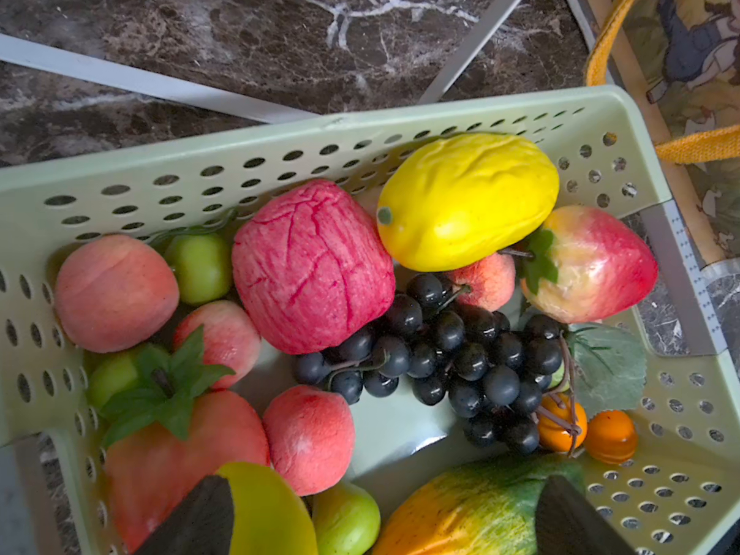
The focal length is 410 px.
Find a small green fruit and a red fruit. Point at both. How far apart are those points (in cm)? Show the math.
Small green fruit: at (345, 514), depth ~ 17.8 cm
Red fruit: at (230, 333), depth ~ 16.6 cm
Offset in the image plane ~ 8.8 cm
Depth offset = 17.8 - 16.6 = 1.2 cm
Distance = sqrt(offset in the image plane**2 + depth offset**2) = sqrt(8.8**2 + 1.2**2) = 8.9 cm
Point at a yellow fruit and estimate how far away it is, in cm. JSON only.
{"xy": [471, 193], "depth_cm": 15.4}
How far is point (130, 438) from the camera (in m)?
0.142
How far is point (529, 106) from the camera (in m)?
0.196
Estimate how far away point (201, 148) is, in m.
0.130
